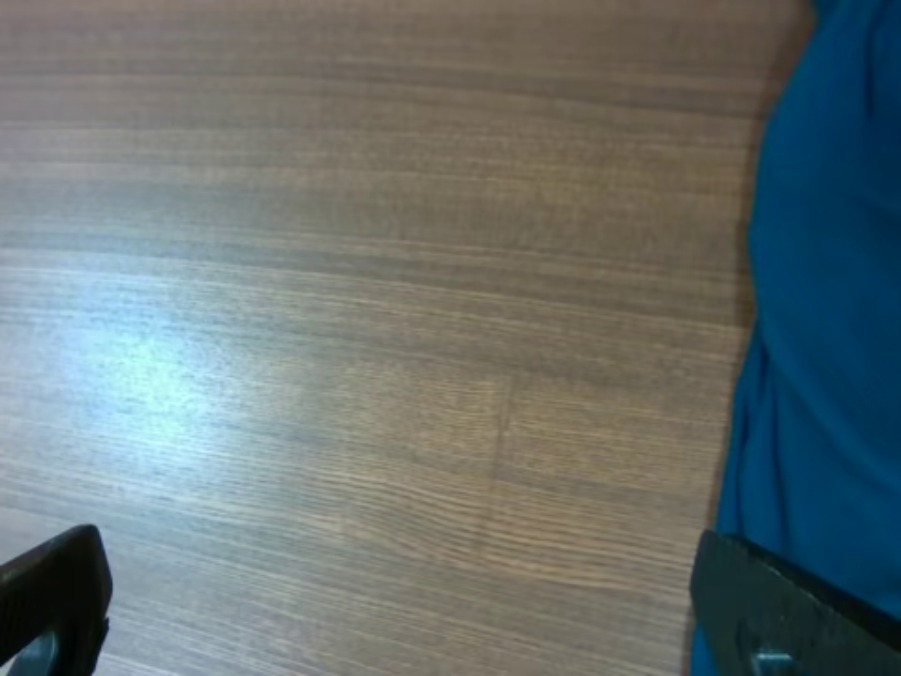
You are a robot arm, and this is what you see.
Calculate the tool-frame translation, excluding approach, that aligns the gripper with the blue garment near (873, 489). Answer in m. 0.199m right and 0.098m down.
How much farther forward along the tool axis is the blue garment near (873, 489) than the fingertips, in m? 0.141m.
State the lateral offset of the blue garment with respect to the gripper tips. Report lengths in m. 0.199m right.
